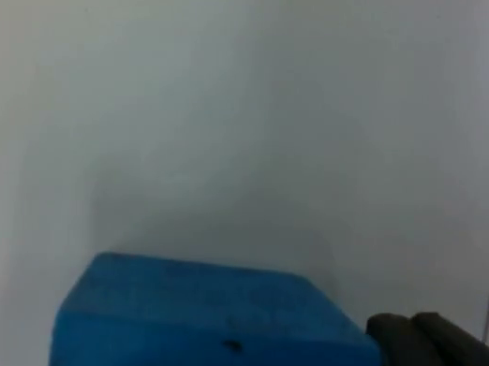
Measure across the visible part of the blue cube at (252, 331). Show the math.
Actual size ≈ 5.2 cm
Edges: (53, 331), (361, 331)
Size in pixels = 361 − 53 = 308 px
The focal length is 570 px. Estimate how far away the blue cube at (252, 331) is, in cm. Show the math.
Distance from the camera = focal length × actual size / size in pixels = 570 × 5.2 / 308 = 9.6 cm
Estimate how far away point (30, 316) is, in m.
0.139
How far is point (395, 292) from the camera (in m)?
0.140
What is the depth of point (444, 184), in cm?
13.8
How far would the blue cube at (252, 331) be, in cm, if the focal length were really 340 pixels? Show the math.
Distance from the camera = focal length × actual size / size in pixels = 340 × 5.2 / 308 = 5.7 cm
